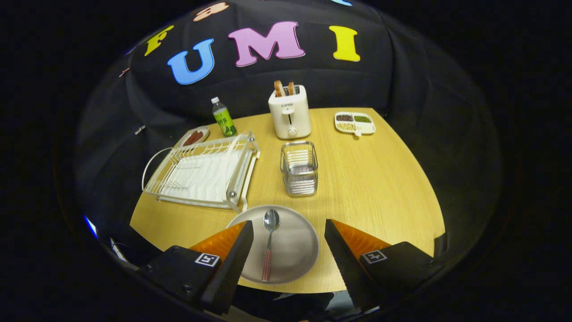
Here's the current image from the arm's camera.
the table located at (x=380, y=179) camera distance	320 millimetres.
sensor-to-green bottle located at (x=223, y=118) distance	475 millimetres.
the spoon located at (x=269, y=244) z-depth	250 millimetres.
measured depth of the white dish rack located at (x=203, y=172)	425 millimetres.
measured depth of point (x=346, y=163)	378 millimetres.
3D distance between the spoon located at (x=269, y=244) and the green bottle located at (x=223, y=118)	488 millimetres.
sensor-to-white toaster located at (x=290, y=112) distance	391 millimetres.
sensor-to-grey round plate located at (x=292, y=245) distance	242 millimetres.
